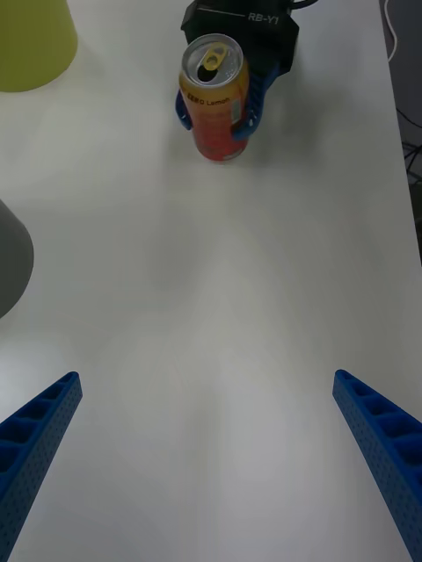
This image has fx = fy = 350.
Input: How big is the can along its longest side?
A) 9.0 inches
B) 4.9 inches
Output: B) 4.9 inches
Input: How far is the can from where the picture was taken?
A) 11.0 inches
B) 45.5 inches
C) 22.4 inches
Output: A) 11.0 inches
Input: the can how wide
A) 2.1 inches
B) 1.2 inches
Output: A) 2.1 inches
